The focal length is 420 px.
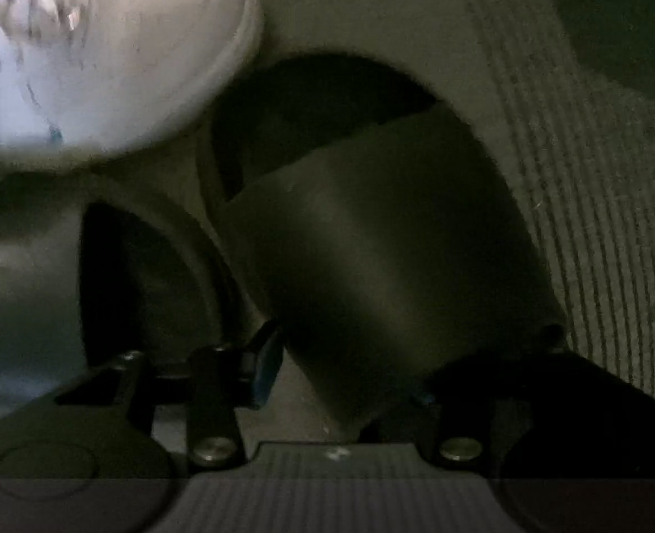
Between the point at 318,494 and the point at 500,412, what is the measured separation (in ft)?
0.118

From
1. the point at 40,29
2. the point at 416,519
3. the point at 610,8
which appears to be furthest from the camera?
the point at 610,8

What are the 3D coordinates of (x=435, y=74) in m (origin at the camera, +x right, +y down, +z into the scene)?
(0.052, -0.092, 0.184)

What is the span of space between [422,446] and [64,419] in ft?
0.201

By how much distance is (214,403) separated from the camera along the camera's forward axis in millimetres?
73

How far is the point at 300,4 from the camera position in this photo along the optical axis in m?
0.185

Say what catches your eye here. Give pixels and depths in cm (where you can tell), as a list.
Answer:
- black slide sandal (389, 262)
- ribbed mat (615, 217): 18.4 cm

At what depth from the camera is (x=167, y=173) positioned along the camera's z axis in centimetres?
18.9

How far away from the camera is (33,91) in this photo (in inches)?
5.04

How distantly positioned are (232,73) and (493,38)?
13.3 centimetres

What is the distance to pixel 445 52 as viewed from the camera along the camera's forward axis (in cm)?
18.3

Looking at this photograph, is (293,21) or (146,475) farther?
(293,21)

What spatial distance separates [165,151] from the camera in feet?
0.615

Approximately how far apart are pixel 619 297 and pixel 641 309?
0.067 ft

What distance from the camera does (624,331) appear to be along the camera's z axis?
0.613 feet

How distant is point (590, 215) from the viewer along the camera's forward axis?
0.184 metres

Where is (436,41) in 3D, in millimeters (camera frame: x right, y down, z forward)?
(54, -111, 183)

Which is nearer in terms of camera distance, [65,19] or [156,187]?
[65,19]
